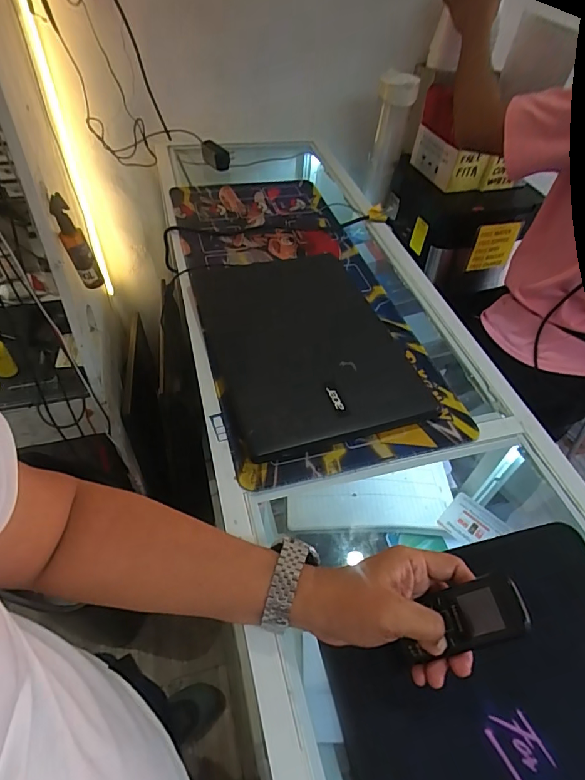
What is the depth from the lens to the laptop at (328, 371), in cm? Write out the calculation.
Edge pixels: (224, 419), (413, 368)
True size parallel to the image plane ≈ 27.2 cm
Size in the image = sqrt((413 - 224)^2 + (419 - 368)^2) = 196 px
Focal length ≈ 440 px
Distance = focal length * true size / size in the image = 440 * 27.2 / 196 = 61.1 cm
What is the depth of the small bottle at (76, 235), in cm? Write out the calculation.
Edge pixels: (50, 196), (98, 288)
True size parallel to the image plane ≈ 18.3 cm
Size in the image = sqrt((98 - 50)^2 + (288 - 196)^2) = 104 px
Distance = focal length * true size / size in the image = 440 * 18.3 / 104 = 77.4 cm
